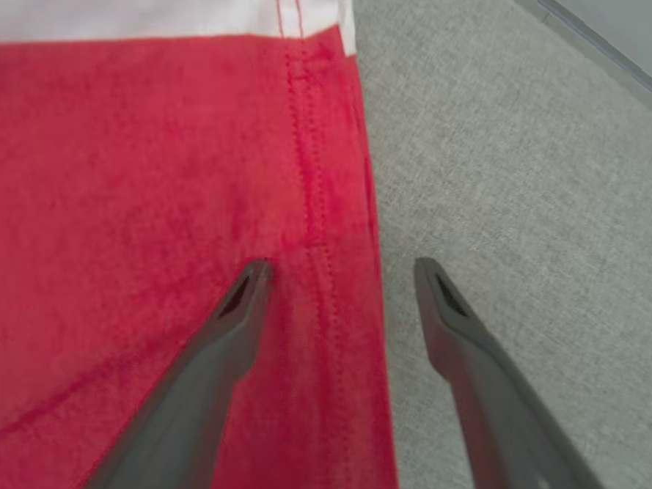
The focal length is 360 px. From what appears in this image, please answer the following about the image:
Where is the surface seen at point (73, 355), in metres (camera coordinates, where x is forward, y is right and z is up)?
(0.100, -0.071, -0.031)

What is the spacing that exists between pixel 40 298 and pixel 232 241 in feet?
0.181

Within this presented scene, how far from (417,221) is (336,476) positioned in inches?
3.25

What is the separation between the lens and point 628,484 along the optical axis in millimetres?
135

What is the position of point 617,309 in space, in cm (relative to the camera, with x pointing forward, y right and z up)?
(13.3, 10.9, -2.4)

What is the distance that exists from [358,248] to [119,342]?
7.4 centimetres

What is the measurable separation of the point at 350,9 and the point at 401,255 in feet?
0.271

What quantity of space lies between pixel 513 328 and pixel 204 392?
0.103 metres

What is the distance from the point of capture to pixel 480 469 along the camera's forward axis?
64 millimetres

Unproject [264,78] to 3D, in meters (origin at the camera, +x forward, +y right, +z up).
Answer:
(0.111, -0.019, 0.052)

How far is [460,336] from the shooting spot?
0.078 m

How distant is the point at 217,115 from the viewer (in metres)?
0.109

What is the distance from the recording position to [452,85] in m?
0.124

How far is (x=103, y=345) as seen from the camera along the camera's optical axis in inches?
3.99

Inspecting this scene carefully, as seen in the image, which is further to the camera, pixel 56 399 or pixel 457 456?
pixel 457 456

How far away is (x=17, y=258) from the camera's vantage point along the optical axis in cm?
9.9

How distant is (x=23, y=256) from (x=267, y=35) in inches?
3.80

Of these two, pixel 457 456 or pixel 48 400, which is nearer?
pixel 48 400

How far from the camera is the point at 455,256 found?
0.394ft

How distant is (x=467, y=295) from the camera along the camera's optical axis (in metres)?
0.121
